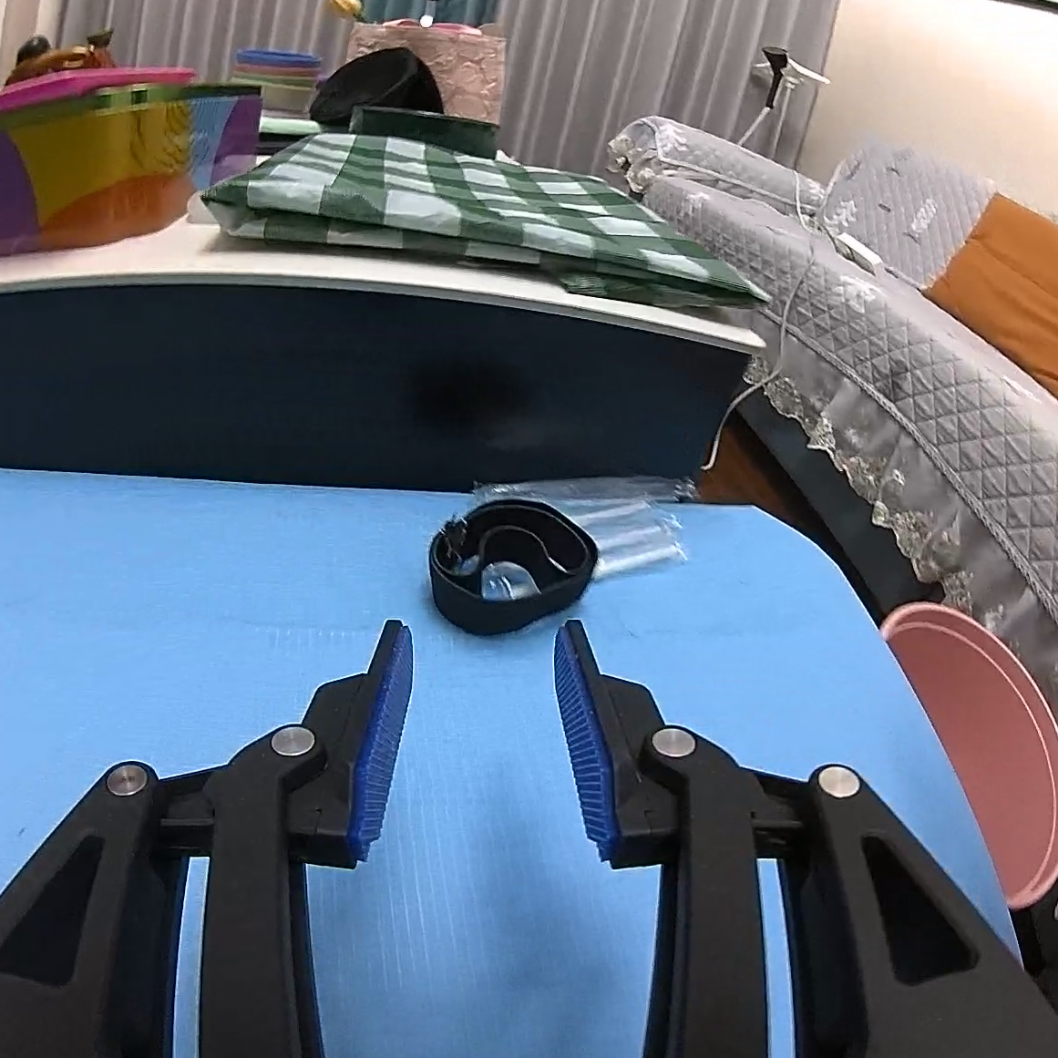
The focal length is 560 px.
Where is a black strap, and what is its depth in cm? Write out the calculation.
Position in the image: (533, 537)
Edges: (432, 596), (583, 530)
Apparent span = √((583 - 432)² + (596 - 530)²) = 165 px
Actual span ≈ 6.3 cm
Distance = focal length × actual span / apparent span = 560 × 6.3 / 165 = 21.4 cm
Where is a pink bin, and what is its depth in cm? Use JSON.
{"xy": [943, 664], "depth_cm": 33.3}
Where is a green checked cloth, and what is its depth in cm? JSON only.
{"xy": [336, 187], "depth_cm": 20.1}
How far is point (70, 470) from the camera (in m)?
0.220
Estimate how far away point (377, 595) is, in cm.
21.1
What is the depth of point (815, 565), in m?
0.282
